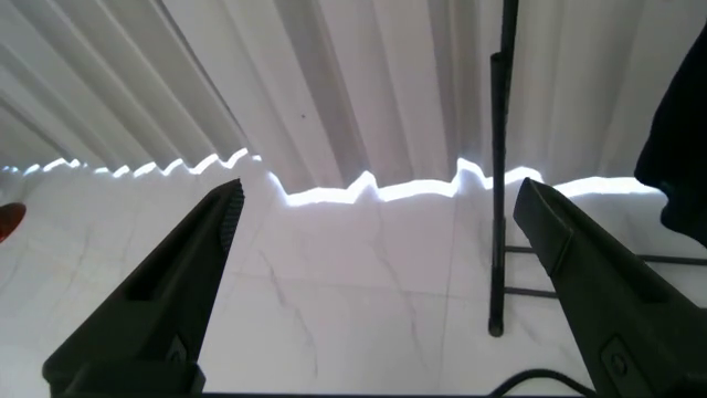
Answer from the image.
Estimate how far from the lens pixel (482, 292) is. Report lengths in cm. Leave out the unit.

106.2

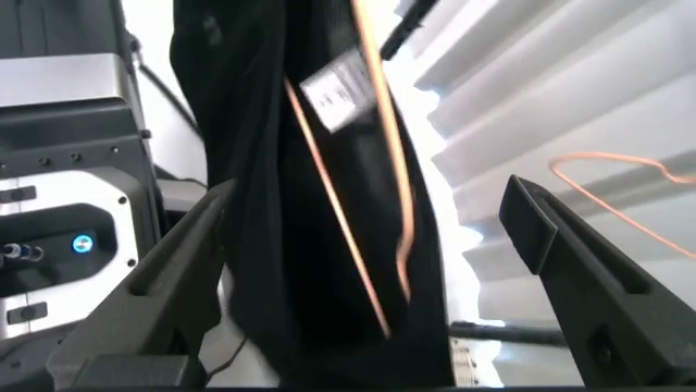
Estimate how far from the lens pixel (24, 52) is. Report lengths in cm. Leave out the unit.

36.4

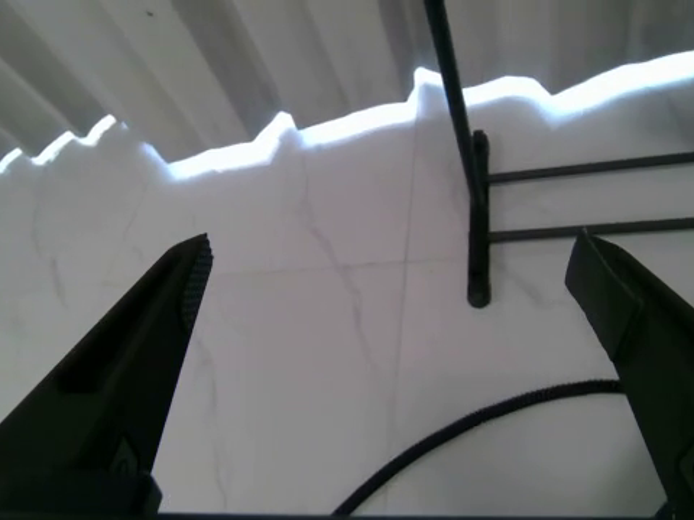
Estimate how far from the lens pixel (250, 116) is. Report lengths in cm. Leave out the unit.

119.9

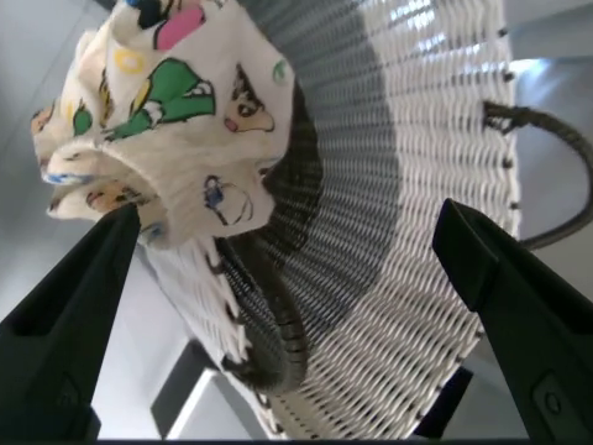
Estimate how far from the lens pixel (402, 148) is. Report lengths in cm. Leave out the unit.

47.7

